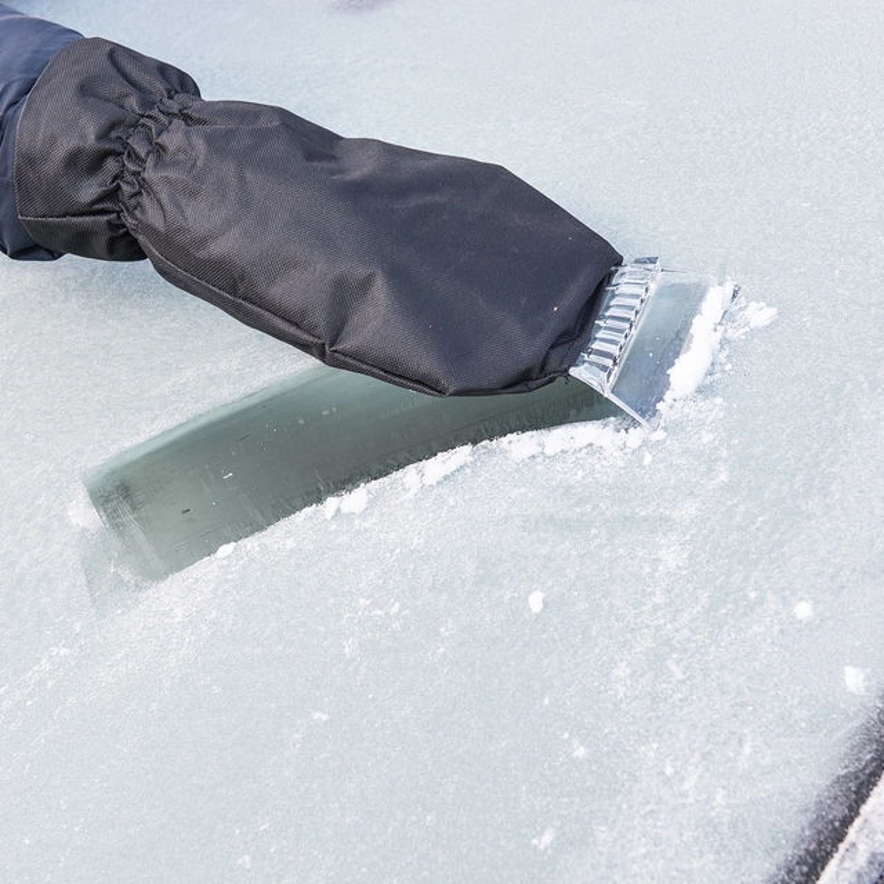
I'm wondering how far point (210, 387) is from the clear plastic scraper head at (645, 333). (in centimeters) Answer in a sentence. A string stretched from the clear plastic scraper head at (645, 333) to point (210, 387) would measure 27.2cm.
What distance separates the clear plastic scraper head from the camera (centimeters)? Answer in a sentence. The clear plastic scraper head lies at roughly 80.7cm from the camera.
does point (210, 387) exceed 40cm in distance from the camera Yes
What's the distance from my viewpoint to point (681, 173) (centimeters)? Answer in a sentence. In camera coordinates, point (681, 173) has a depth of 90.8cm.
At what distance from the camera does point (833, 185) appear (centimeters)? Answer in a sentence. Point (833, 185) lies at roughly 87.9cm from the camera.
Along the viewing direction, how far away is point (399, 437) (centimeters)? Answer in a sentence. The camera sees point (399, 437) at a depth of 82.1cm.
